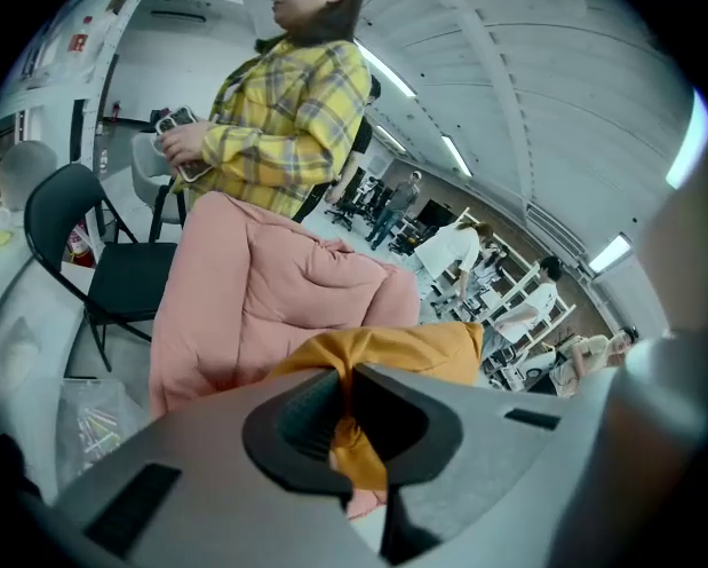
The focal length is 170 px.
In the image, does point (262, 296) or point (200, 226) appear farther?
point (262, 296)

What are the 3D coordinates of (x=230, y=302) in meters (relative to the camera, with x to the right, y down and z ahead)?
(-0.242, 0.038, 0.294)

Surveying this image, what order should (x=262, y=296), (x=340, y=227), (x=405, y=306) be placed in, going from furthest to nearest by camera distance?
(x=340, y=227) → (x=405, y=306) → (x=262, y=296)

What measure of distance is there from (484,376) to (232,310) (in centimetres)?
362.7

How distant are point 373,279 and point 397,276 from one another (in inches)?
3.99

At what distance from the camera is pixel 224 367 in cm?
29.3

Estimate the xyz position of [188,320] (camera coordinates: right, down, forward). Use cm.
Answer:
(-27.2, 6.0, 21.4)

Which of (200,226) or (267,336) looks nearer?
(200,226)

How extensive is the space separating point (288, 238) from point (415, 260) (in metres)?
1.81

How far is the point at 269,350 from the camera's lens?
1.300ft

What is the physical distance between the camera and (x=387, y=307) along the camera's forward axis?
52.8 centimetres

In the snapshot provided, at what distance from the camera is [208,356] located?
0.817 ft

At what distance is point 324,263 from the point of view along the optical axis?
396 mm

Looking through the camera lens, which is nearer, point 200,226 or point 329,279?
point 200,226

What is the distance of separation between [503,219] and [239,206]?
4.98 m

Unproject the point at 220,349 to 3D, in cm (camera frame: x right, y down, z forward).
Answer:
(-26.4, 13.2, 27.8)

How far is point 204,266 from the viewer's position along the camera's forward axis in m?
0.24

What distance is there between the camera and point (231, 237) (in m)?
0.28

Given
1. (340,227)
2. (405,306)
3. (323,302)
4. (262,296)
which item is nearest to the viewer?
(262,296)

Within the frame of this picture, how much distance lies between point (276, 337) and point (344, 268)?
24.7 centimetres

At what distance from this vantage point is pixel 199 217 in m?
0.23

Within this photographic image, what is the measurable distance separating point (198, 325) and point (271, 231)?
0.23 metres

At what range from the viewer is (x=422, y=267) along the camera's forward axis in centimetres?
190.2
